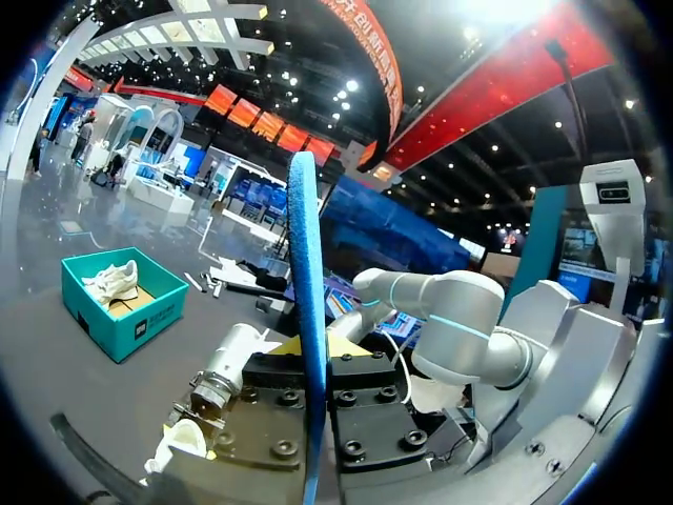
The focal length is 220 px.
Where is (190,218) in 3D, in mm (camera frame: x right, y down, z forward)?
(-3452, -835, 4772)

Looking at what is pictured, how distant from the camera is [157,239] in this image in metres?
2.739

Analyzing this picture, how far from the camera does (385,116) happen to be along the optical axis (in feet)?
15.353

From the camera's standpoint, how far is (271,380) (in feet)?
0.244

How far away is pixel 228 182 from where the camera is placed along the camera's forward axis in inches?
245.43

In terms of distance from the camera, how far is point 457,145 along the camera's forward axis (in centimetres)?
488.4

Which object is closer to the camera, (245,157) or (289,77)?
(289,77)

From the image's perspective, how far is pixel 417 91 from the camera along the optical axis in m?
3.906

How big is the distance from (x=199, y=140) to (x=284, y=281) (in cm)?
579.8

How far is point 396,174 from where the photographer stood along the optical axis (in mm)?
6847

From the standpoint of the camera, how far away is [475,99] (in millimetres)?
2823

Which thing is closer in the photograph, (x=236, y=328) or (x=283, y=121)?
(x=236, y=328)

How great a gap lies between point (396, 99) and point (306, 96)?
279.1 cm

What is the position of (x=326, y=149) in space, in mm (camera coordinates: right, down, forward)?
(-77, -3295, 6702)

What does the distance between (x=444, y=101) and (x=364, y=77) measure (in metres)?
1.866

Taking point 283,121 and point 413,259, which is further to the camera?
point 283,121

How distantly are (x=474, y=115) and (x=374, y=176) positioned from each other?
404.8 centimetres
